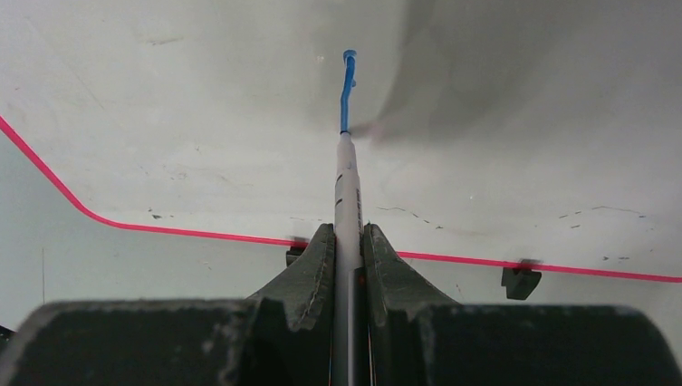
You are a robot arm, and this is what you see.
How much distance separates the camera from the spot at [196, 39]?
Roughly 5.9 inches.
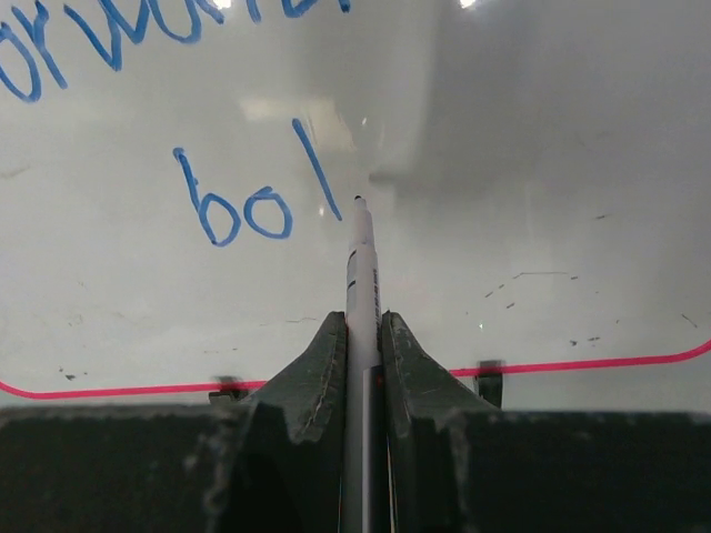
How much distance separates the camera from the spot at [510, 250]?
Roughly 8.4 inches.
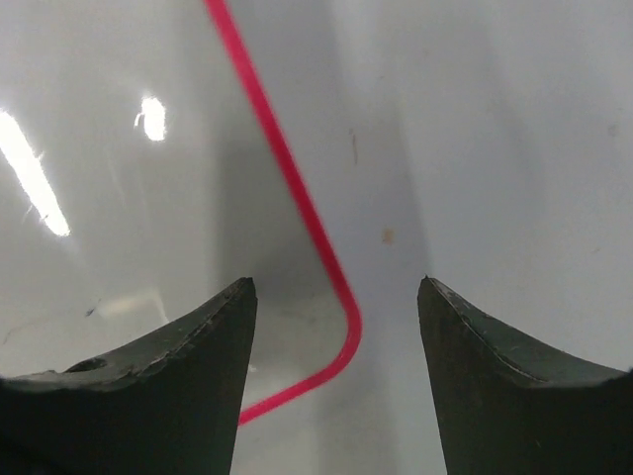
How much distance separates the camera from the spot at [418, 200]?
Roughly 6.4 inches.
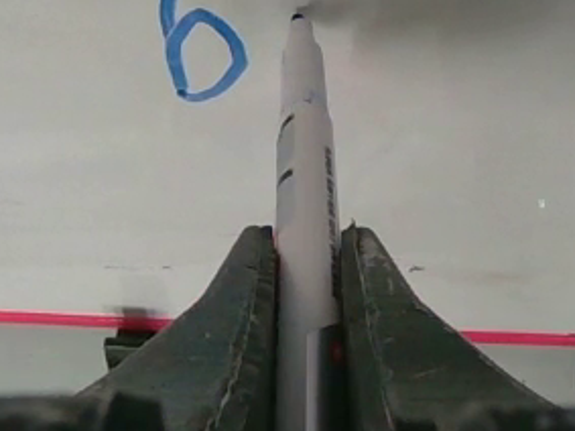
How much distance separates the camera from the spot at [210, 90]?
Roughly 8.0 inches.
